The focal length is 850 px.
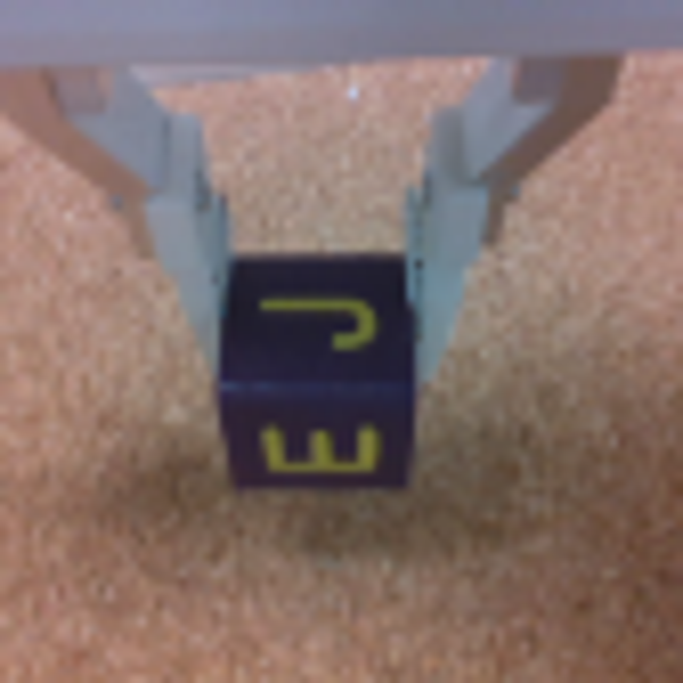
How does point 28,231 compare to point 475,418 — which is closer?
point 475,418

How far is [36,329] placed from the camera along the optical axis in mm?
254

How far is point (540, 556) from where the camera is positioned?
19.6 centimetres

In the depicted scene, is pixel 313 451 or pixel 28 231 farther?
pixel 28 231

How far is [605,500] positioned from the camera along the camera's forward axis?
205 mm

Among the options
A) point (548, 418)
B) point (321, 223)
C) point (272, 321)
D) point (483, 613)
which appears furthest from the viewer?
point (321, 223)

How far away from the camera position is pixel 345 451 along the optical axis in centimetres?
17.0

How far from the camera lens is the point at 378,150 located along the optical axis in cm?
30.3

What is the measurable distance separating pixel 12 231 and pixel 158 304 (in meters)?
0.066

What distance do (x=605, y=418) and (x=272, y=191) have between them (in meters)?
0.136

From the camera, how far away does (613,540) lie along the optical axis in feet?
0.649

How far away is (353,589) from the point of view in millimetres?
194

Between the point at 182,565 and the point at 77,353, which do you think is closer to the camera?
the point at 182,565

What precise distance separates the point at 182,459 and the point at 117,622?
4.3 cm

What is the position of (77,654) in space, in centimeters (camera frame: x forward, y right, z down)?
(18.9, -5.9, 6.8)

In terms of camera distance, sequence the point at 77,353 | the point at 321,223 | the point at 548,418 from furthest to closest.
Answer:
1. the point at 321,223
2. the point at 77,353
3. the point at 548,418

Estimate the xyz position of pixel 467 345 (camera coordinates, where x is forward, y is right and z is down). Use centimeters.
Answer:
(24.0, 3.3, 0.1)

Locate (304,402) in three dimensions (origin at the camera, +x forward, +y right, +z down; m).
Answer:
(0.157, -0.008, 0.011)

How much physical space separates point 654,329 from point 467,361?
0.053m

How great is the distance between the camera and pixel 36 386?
0.239m

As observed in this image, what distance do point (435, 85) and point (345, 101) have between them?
3.5 cm

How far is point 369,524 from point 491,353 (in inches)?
2.46

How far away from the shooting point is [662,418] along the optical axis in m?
0.219
